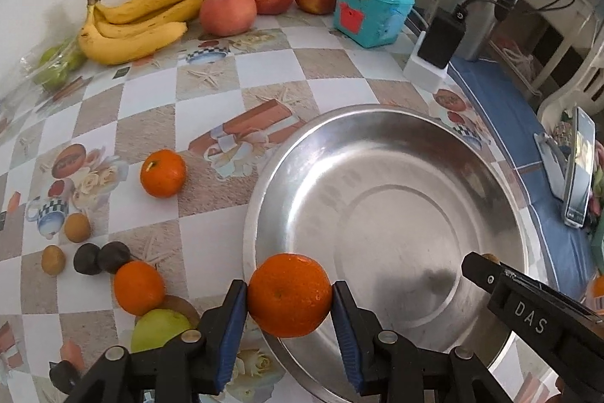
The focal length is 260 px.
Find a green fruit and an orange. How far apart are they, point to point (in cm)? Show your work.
Green fruit: at (159, 324), depth ≈ 13.1 cm
Orange: at (289, 290), depth ≈ 10.4 cm
Difference across the image ≈ 8.2 cm
Depth difference = 13.1 − 10.4 = 2.7 cm
Total distance = √(difference across the image² + depth difference²) = √(8.2² + 2.7²) = 8.6 cm
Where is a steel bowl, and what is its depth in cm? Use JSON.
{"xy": [377, 193], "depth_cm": 20.2}
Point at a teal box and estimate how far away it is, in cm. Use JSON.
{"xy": [372, 8], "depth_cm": 21.9}
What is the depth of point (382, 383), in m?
0.060
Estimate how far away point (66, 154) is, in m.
0.204
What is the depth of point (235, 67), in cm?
24.5
